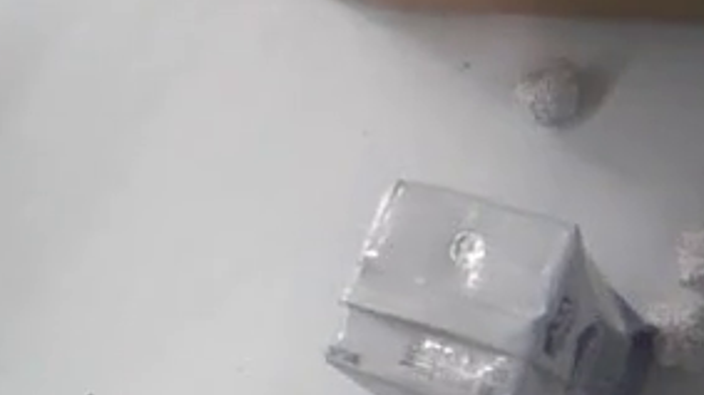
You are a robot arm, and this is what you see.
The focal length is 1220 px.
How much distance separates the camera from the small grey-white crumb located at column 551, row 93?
37.0 cm
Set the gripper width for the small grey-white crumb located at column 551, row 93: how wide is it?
1.9 cm
